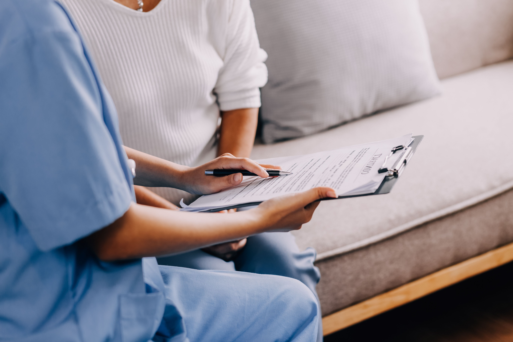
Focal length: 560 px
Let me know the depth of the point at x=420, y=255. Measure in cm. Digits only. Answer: 118.6
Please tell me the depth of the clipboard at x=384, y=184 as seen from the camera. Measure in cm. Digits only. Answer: 71.5
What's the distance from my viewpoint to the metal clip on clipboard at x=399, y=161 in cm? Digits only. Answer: 76.3
